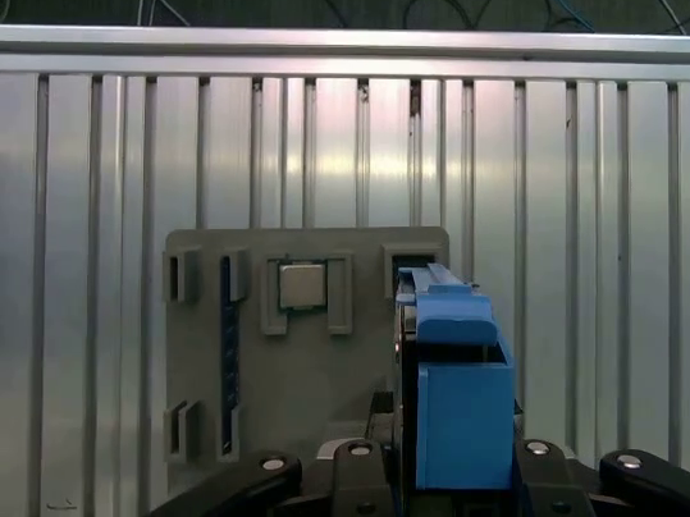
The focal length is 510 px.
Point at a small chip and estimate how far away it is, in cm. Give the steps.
Position in the image: (304, 286)
Endpoints: (279, 286), (325, 286)
Apparent size = 325 − 279 = 46 px
Real size ≈ 3.2 cm
Depth = focal length × real size / apparent size = 510 × 3.2 / 46 = 35.5 cm
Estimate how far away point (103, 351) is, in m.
0.374
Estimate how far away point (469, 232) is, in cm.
38.7
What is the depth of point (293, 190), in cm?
38.1
